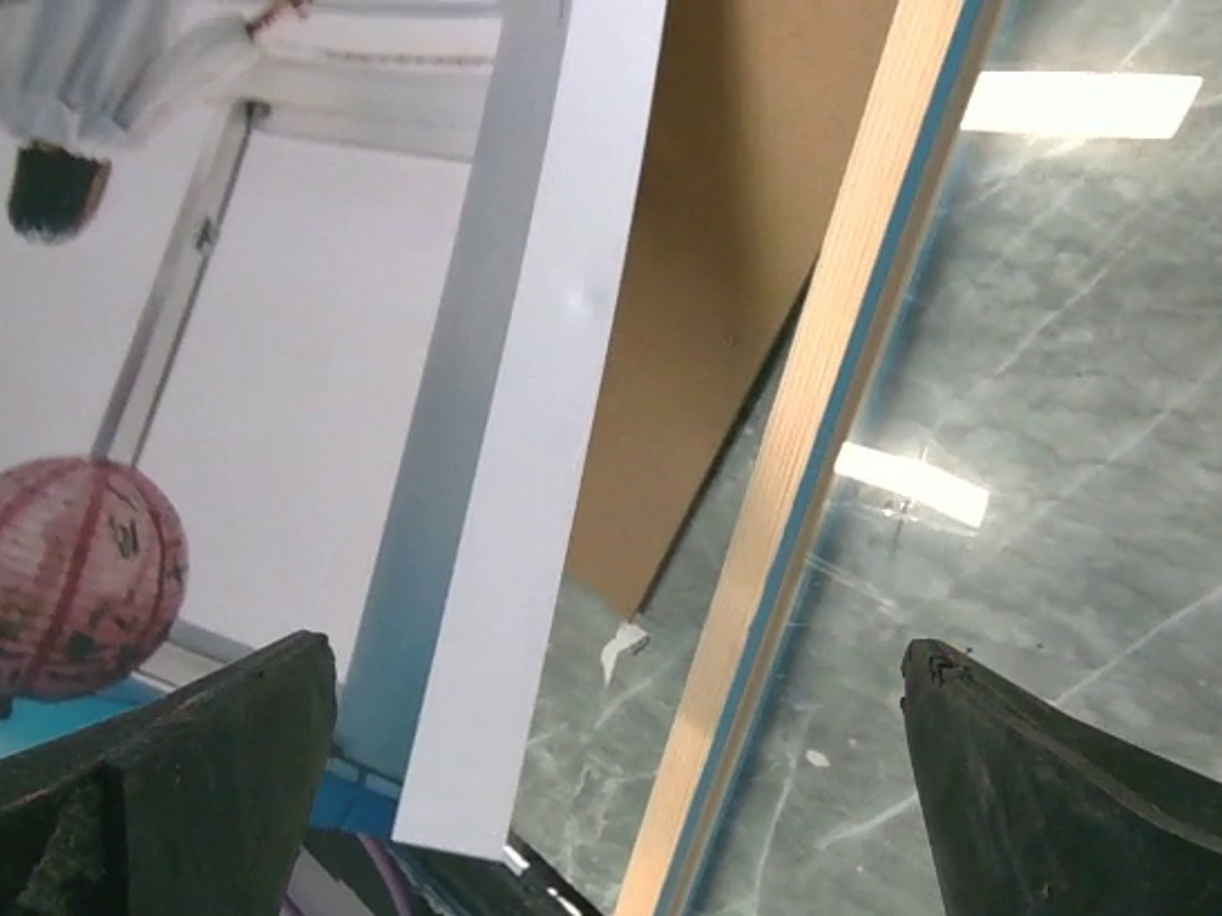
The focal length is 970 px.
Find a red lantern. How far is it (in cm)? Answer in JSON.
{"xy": [65, 615], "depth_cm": 21.6}
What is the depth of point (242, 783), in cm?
11.5
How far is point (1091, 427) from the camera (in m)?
0.234
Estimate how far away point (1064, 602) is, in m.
0.248
